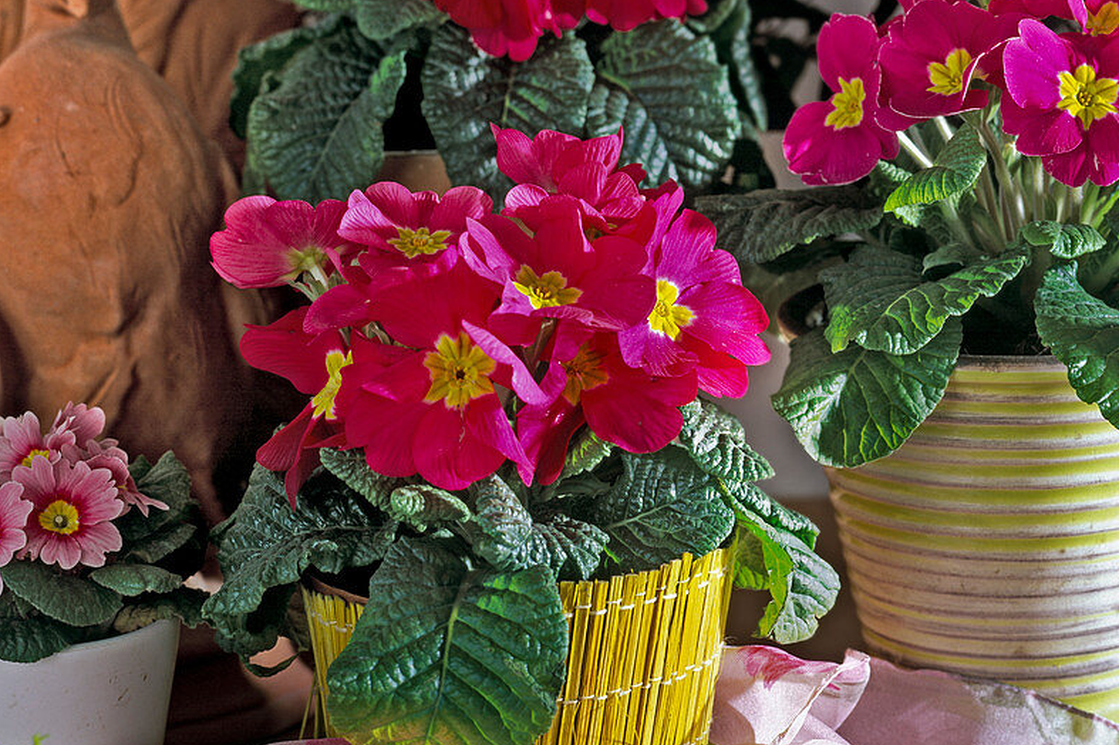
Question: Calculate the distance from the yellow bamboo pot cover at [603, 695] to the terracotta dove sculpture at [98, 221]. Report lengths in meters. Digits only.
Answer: 0.264

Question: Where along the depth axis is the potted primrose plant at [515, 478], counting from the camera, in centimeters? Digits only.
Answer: 60.3

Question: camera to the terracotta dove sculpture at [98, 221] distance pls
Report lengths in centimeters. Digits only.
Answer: 71.1

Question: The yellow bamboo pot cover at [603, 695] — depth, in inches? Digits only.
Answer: 23.8

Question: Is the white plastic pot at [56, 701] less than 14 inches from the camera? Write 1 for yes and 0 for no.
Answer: 0

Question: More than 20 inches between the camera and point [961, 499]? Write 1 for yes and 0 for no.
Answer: 1

